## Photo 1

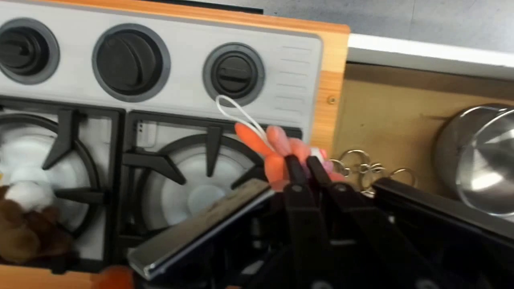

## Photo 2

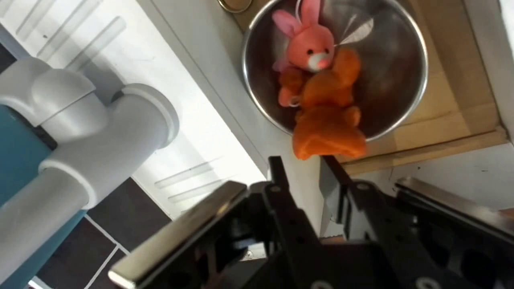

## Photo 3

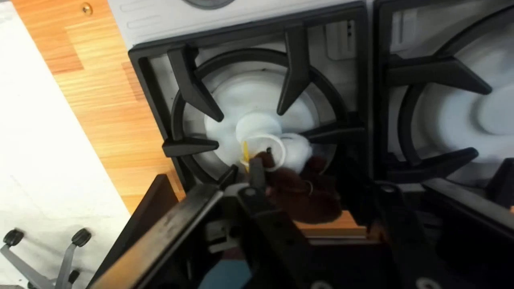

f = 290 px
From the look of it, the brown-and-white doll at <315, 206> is 0.156 meters from the camera.
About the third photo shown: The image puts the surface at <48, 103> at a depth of 0.949 meters.
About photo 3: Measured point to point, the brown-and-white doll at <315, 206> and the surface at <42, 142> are 1.191 meters apart.
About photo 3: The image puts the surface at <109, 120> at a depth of 0.233 meters.
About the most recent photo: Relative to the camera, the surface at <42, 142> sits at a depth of 1.047 meters.
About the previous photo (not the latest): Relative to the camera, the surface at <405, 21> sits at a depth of 0.168 meters.
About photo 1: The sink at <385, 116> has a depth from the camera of 0.340 meters.
